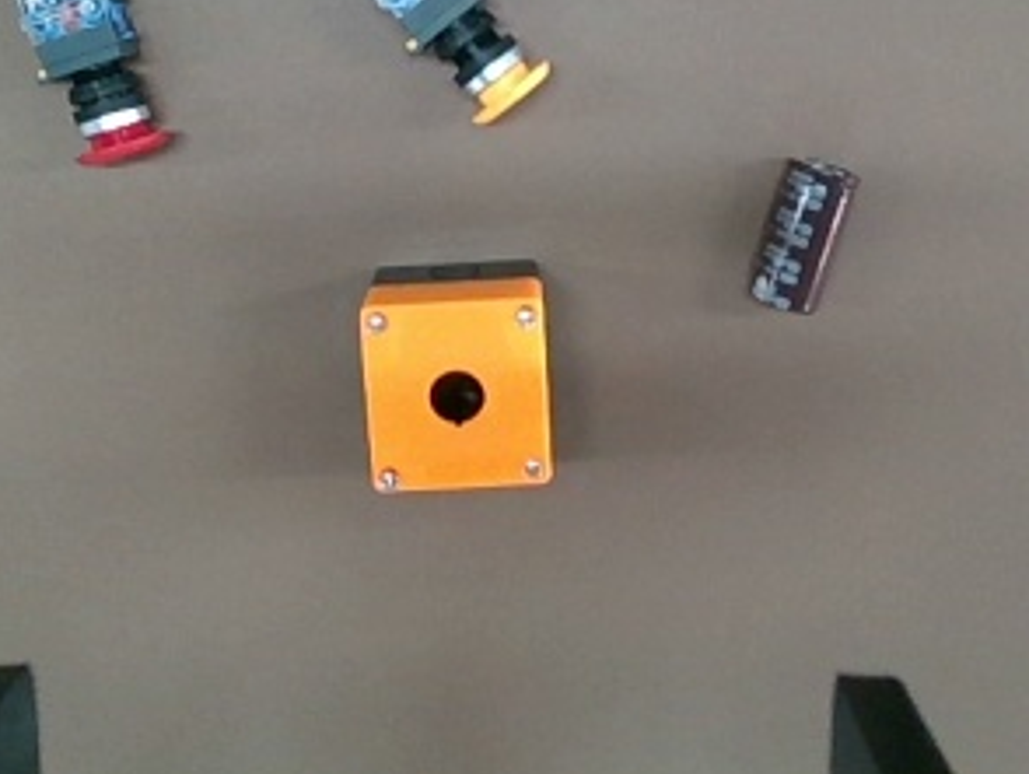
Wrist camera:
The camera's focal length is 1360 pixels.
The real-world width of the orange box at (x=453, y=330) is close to 7 centimeters.
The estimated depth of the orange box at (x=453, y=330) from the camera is 53 centimeters.
